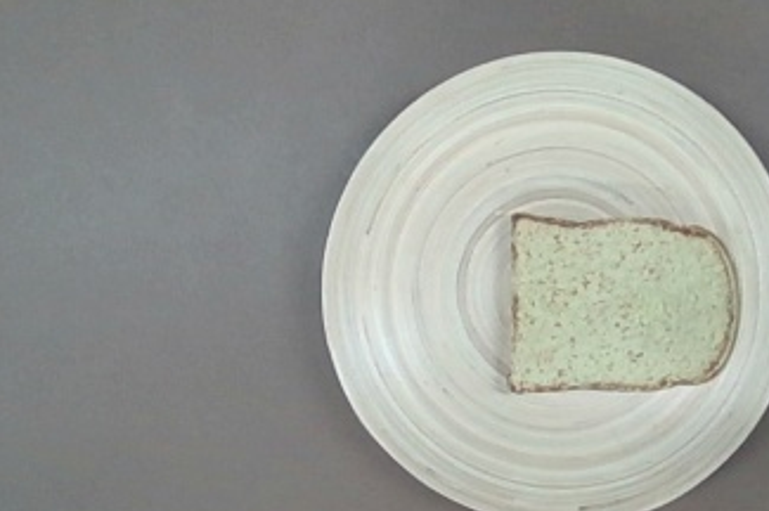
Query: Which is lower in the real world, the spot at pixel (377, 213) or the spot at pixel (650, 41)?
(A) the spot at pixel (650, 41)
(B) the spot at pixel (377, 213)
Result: A
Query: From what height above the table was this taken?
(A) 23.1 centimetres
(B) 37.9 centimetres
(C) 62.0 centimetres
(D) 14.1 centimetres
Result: C
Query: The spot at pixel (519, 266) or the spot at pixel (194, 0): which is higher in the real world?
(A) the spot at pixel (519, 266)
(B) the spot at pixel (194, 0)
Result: A
